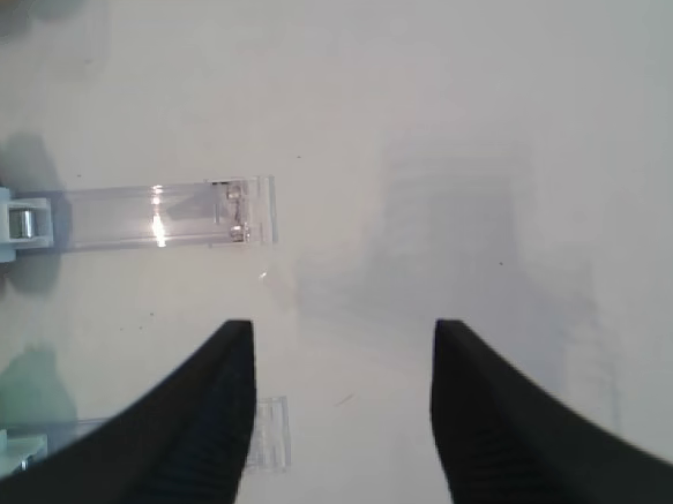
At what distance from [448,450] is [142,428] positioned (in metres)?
0.06

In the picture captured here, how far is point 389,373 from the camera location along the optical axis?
32.2 centimetres

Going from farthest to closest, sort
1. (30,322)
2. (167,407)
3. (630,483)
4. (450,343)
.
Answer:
(30,322) → (450,343) → (167,407) → (630,483)

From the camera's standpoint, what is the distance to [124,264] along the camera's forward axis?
0.31m

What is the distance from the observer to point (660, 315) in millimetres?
329

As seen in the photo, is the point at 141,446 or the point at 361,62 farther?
the point at 361,62

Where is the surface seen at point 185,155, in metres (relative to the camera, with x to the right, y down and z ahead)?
(-0.084, -0.054, 0.313)

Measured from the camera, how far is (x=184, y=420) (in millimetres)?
79

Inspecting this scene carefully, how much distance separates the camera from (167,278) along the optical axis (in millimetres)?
314

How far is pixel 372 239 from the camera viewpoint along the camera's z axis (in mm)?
320

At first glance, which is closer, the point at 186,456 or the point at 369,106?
the point at 186,456

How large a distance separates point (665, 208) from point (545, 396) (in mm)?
291

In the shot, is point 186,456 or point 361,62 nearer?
point 186,456

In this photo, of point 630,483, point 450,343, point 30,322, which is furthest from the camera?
point 30,322

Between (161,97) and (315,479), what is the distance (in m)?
0.23

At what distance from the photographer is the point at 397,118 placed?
0.32m

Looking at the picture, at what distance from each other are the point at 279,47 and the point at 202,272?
0.436ft

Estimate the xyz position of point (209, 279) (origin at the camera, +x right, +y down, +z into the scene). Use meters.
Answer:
(-0.071, 0.015, 0.315)

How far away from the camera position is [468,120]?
0.32 meters

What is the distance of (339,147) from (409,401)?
150mm

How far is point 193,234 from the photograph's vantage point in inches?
12.37

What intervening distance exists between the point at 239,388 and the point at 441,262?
0.23m

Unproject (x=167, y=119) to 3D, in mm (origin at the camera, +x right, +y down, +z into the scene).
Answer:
(-93, -73, 312)
